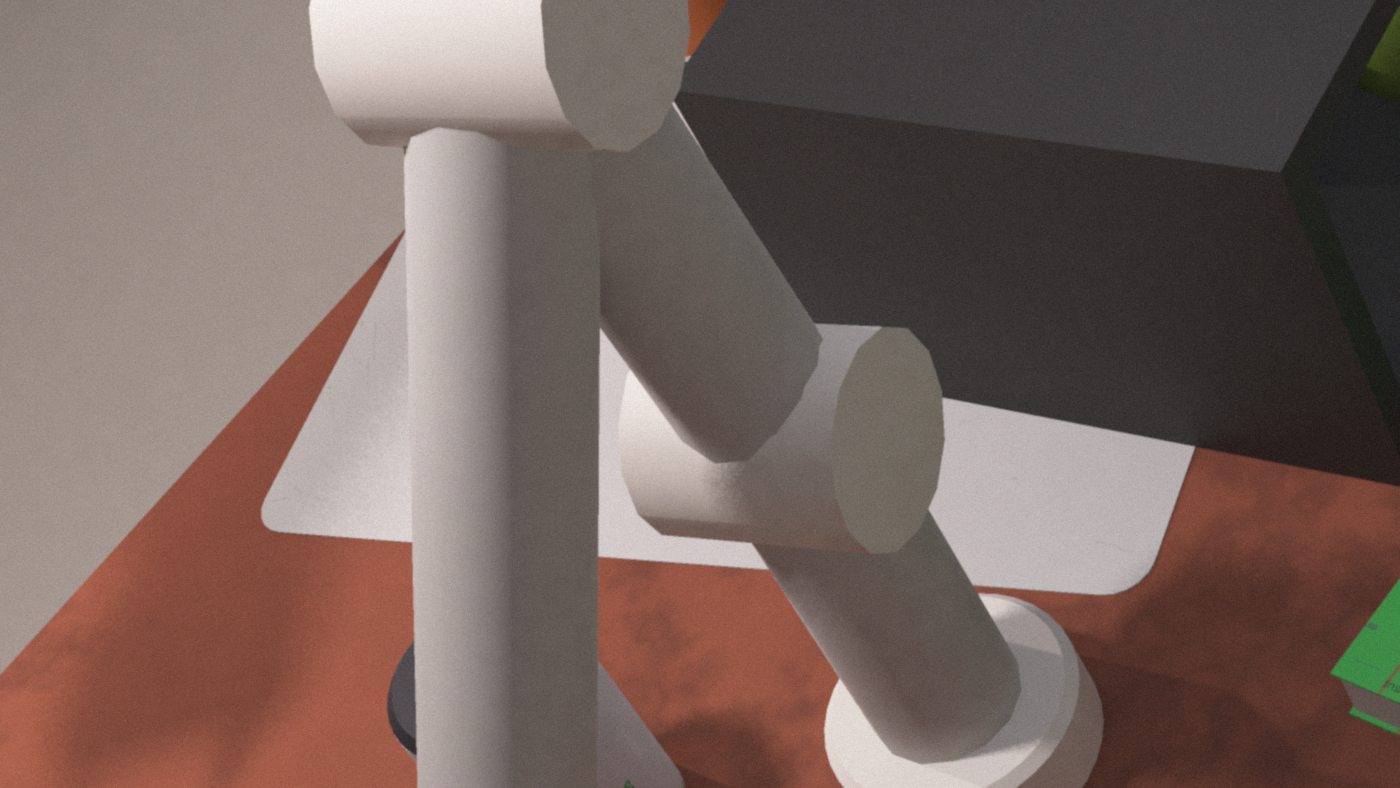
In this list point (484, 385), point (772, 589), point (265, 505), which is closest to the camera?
point (484, 385)

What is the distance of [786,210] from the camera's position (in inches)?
50.78

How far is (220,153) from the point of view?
297.1 cm

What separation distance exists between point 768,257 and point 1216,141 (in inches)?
7.08

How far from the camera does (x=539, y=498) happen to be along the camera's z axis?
99.8 cm

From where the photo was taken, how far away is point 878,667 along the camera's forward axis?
114.7 centimetres

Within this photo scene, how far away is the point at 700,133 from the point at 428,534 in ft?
1.014

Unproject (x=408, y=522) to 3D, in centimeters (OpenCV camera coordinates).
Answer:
(-12.3, 5.4, 142.7)

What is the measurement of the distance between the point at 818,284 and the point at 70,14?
202.0 centimetres

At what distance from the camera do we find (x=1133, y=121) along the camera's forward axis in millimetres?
1149

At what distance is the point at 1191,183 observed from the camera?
1.137m

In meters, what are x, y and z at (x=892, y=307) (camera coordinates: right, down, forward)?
(0.075, -0.034, 1.309)

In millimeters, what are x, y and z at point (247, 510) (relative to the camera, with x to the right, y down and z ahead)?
(-198, 51, 1475)

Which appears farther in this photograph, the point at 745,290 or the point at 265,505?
the point at 265,505

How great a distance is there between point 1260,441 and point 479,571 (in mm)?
368

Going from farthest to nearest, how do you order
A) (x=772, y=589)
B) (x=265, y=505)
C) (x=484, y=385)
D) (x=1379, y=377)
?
1. (x=265, y=505)
2. (x=772, y=589)
3. (x=1379, y=377)
4. (x=484, y=385)

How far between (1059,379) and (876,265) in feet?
0.270

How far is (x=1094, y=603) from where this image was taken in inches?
49.21

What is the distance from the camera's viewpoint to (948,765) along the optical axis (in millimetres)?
1184

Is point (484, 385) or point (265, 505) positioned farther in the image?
point (265, 505)

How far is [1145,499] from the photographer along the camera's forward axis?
4.169ft

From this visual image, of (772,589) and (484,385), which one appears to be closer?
(484,385)

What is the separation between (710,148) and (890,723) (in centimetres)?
24.2
